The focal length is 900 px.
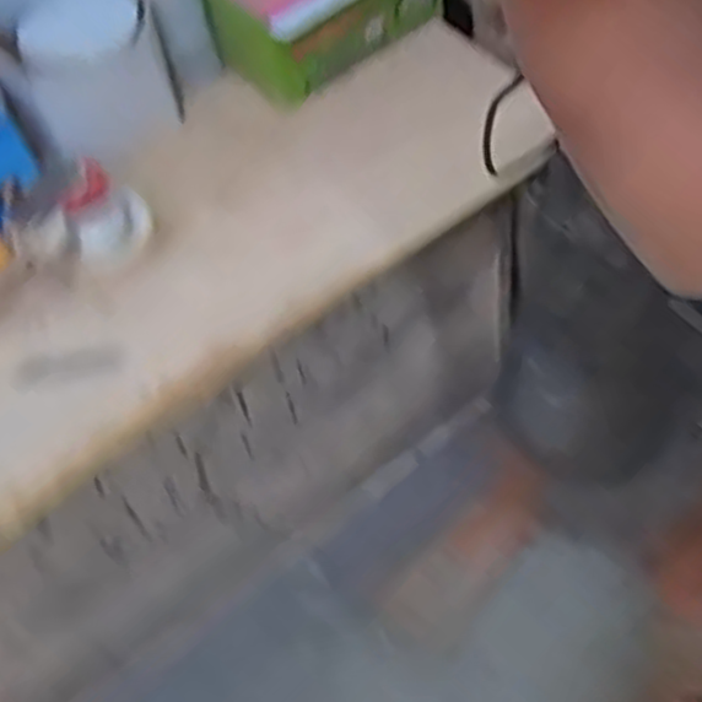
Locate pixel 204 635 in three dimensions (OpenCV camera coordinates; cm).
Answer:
(-18.1, 36.1, 113.4)

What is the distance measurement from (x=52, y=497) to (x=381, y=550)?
1.645ft

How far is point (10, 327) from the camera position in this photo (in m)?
0.917

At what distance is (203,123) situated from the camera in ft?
3.526

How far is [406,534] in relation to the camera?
1208 millimetres

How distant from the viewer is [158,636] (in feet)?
3.662

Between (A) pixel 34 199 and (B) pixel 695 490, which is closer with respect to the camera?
(A) pixel 34 199

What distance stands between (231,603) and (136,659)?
129 millimetres

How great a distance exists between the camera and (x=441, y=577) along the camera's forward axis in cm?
119.0

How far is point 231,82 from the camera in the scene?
1.079 m

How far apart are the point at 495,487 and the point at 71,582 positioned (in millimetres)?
543

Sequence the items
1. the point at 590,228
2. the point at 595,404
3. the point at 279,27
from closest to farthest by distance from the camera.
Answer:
1. the point at 590,228
2. the point at 595,404
3. the point at 279,27

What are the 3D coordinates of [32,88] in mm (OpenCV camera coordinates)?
(-302, -247, 941)

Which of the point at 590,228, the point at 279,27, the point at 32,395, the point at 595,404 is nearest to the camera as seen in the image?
the point at 590,228

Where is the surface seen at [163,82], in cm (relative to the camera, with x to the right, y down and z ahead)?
(-19.3, -28.0, 102.3)

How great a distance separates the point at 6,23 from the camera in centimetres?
94.8

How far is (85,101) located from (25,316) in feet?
0.752

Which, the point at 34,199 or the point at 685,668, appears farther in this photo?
the point at 685,668

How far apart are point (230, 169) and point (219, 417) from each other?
0.830 ft

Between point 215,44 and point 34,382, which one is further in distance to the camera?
point 215,44

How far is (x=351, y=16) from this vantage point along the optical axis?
1001mm

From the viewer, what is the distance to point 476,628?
116.2 centimetres

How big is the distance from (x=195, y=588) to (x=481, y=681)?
385mm
